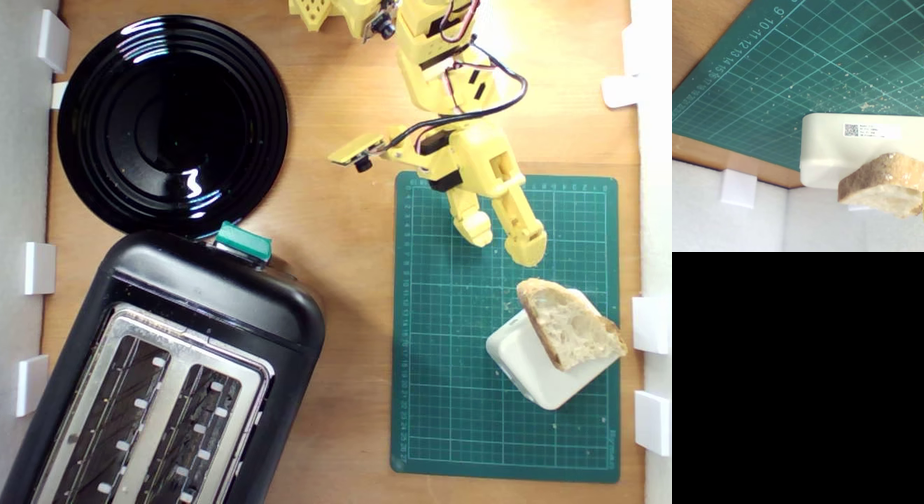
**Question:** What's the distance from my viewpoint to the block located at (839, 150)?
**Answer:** Looks like 30.4 centimeters.

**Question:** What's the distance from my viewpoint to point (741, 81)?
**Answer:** Looks like 27.4 centimeters.

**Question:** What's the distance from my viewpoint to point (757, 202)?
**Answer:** Looks like 60.5 centimeters.

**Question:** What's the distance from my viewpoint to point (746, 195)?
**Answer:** Looks like 58.2 centimeters.

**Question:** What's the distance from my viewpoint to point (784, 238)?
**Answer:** Looks like 62.3 centimeters.

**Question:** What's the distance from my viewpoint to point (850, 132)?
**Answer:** Looks like 31.2 centimeters.

